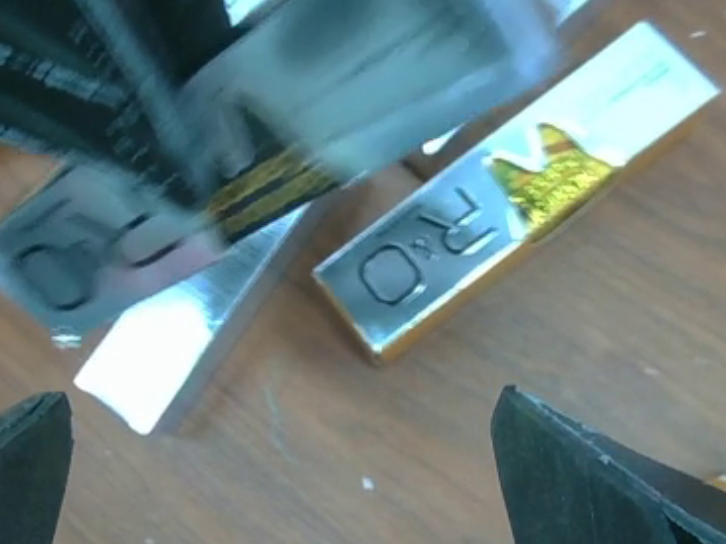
Input: please estimate depth for the point at column 711, row 2
(1) 195 mm
(2) 401 mm
Output: 2
Input: Is it more than 850 mm from the camera to the point at column 452, row 285?
(1) Yes
(2) No
Output: 2
Input: What distance is there between the point at column 56, row 192 and the point at column 412, row 422?
(1) 100 mm
(2) 210 mm
(3) 439 mm
Output: 2
Input: Which of these is closer to the viewer: the point at column 645, row 72 or the point at column 364, row 135?
(1) the point at column 645, row 72
(2) the point at column 364, row 135
Output: 2
Input: Estimate how far from the lens the point at column 56, row 192 is.
(1) 114 mm
(2) 219 mm
Output: 2
Input: How far off is the point at column 347, row 404 from whoever took this picture?
(1) 208 mm
(2) 374 mm
(3) 672 mm
Output: 2
Input: What's the camera depth reading for the point at column 412, row 422?
(1) 2429 mm
(2) 692 mm
(3) 1296 mm
(4) 369 mm
Output: 4
Input: Not the pixel distance, the real one: how far is the point at column 364, row 135 from the point at column 711, row 2?
(1) 290 mm
(2) 191 mm
Output: 1
